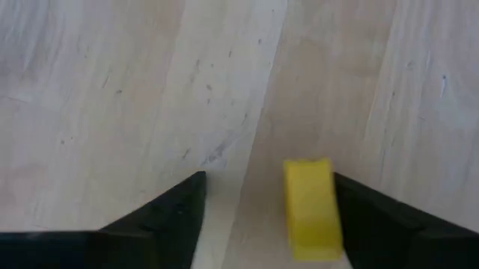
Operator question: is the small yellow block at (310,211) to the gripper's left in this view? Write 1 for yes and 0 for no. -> 0
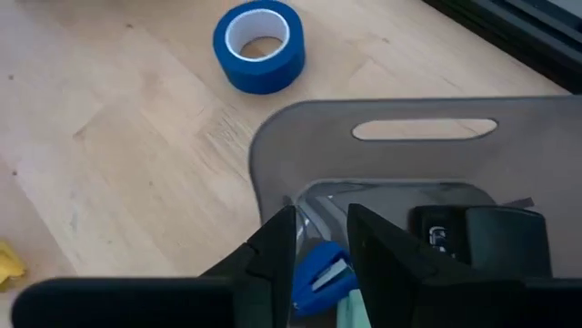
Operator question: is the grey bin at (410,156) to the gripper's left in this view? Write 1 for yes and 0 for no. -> 0
